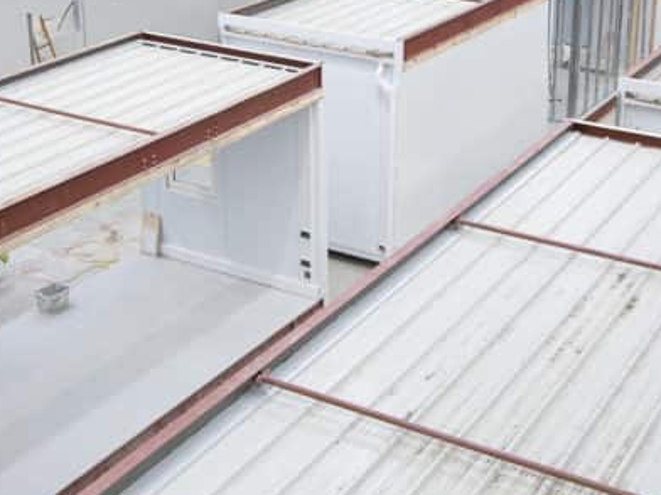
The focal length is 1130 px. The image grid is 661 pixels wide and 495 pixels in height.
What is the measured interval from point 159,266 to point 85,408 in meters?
2.80

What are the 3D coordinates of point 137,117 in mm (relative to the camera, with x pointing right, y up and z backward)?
(-1736, 1181, -10120)

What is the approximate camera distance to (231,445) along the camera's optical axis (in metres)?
6.05

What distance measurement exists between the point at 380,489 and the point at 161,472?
1111 mm

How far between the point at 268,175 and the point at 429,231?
4.01 meters

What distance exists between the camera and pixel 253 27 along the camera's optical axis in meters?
12.7

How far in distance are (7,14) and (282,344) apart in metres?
9.93

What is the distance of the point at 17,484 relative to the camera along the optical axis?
9.42 metres

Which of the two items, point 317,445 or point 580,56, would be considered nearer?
point 317,445

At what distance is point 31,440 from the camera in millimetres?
9954

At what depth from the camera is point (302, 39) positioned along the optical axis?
40.8 ft

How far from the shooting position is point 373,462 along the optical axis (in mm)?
5901

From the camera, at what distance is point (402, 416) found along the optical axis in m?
6.23

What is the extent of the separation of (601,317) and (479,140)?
276 inches

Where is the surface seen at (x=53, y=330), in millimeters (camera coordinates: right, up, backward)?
(-2805, -830, -11597)

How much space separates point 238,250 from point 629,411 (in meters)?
6.76

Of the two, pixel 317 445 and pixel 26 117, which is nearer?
pixel 317 445

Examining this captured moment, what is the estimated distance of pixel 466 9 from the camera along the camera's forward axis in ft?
43.5

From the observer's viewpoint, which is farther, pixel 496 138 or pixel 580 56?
pixel 580 56

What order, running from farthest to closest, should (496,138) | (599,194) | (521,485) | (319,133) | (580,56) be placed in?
(580,56), (496,138), (319,133), (599,194), (521,485)

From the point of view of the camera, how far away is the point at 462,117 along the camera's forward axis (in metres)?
13.5

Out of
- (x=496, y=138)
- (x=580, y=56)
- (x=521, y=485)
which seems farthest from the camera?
(x=580, y=56)

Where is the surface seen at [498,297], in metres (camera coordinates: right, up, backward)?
(1.10, -0.32, -7.40)
